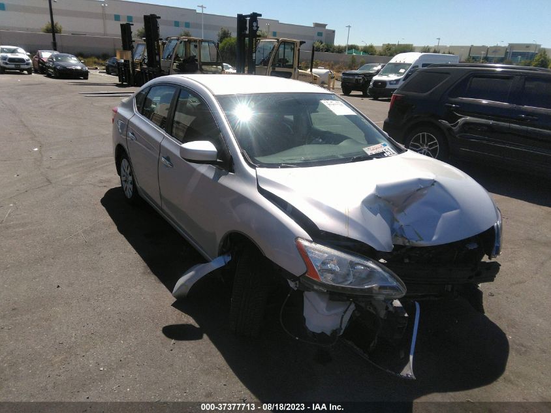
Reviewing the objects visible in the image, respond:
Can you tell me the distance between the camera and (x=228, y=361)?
8.85 ft

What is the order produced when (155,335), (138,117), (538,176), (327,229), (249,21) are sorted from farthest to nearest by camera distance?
(249,21) → (538,176) → (138,117) → (155,335) → (327,229)

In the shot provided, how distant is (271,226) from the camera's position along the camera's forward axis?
8.13 ft

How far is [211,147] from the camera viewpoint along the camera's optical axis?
2955 millimetres

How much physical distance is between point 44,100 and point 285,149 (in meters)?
14.1

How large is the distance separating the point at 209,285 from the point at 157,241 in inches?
43.0

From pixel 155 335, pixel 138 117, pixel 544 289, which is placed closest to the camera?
pixel 155 335

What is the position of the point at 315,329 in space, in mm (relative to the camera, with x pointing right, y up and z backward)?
(237, -728, -2420)

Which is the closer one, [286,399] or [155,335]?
[286,399]

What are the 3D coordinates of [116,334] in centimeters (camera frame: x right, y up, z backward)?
(-114, -91, -293)

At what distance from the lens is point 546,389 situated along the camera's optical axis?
8.43ft

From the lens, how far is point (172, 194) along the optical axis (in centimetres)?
367

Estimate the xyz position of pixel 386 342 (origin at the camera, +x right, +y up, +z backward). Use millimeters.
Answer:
(691, -847, -2547)

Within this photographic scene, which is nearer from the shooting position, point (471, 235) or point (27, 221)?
point (471, 235)

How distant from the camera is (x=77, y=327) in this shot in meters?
2.98

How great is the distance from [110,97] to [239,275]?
15.8 metres

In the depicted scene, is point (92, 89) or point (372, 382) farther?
point (92, 89)

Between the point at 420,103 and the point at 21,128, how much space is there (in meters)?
8.97

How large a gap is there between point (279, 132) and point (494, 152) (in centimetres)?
449

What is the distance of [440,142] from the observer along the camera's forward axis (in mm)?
6948

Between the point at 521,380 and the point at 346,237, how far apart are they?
4.98 feet

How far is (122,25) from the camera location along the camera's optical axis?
65.2 ft

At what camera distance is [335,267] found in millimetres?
2289
